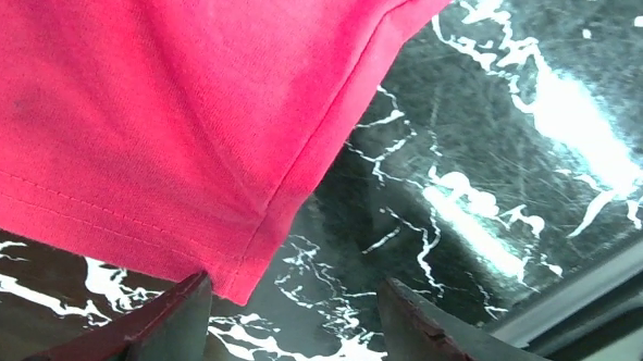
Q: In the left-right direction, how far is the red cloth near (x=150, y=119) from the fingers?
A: 38 millimeters left
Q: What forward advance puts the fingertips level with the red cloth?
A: 14 millimeters
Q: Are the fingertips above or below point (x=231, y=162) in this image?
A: below
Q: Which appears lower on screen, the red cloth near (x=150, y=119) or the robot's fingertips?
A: the robot's fingertips
